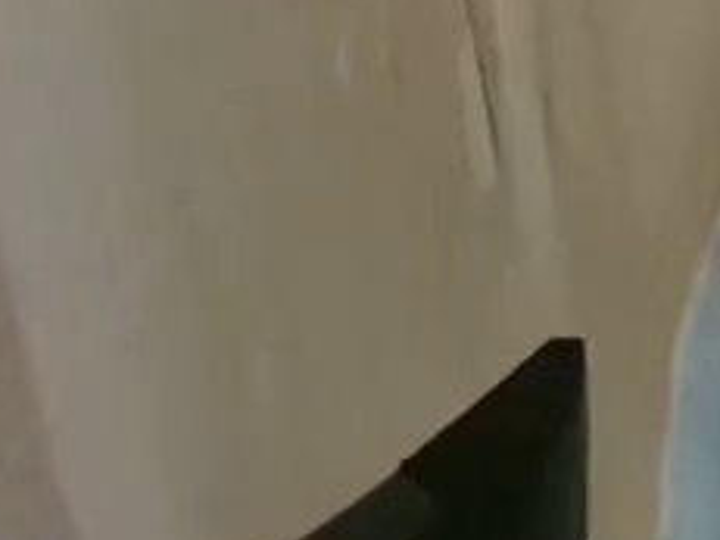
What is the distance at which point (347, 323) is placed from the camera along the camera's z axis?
14.2 centimetres

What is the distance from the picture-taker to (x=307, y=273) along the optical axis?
14.1cm

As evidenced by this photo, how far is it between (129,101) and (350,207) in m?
0.032

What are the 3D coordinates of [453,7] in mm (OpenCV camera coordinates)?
(12, -33, 127)

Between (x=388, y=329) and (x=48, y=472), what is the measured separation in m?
0.053

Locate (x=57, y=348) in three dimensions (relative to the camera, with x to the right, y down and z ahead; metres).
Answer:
(-0.040, 0.010, 0.152)

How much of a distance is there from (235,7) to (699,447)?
0.082m

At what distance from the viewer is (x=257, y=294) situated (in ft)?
0.471

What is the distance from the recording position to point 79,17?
0.139 meters

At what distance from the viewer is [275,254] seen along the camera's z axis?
0.141 meters

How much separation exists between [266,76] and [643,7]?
0.049 metres

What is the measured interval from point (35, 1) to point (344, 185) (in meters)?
0.045

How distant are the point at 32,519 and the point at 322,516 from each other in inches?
1.63

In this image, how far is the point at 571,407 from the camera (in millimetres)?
88

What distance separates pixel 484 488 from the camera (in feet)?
0.236

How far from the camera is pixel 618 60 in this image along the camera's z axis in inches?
4.89

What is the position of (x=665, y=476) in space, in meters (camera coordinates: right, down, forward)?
(0.039, 0.027, 0.127)

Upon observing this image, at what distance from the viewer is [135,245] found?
0.478ft
